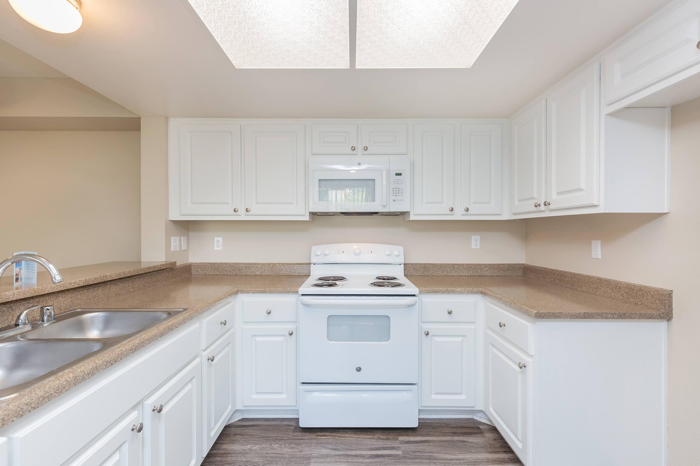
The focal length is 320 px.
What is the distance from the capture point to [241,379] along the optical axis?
6.81ft

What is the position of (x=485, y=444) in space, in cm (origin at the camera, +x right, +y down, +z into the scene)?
(80, 126, 189)

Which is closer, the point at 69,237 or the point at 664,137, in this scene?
the point at 664,137

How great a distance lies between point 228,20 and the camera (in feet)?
4.78

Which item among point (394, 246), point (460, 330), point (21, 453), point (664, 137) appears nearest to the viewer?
point (21, 453)

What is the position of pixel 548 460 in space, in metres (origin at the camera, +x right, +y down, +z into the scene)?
(0.95, 1.09, 1.52)

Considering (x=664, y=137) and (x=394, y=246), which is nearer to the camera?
(x=664, y=137)

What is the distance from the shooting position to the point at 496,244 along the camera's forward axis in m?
2.74

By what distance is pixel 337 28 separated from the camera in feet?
4.78

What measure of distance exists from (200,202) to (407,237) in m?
1.70

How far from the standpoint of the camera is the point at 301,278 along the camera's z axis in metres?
2.54

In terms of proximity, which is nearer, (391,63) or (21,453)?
(21,453)

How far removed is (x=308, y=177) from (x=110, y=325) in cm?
148

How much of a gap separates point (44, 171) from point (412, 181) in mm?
3114

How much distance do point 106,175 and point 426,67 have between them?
277 cm

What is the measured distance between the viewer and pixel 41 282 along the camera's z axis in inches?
58.6

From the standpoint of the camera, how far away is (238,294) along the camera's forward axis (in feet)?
6.91

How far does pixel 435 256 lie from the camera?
2738 mm

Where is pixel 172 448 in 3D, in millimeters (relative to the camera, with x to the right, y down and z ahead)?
(-737, 897, 1321)

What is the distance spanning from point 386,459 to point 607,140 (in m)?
1.99

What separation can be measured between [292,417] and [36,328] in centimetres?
151

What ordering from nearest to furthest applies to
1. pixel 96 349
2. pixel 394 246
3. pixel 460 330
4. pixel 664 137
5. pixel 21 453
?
pixel 21 453
pixel 96 349
pixel 664 137
pixel 460 330
pixel 394 246

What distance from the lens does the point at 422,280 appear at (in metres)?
2.46
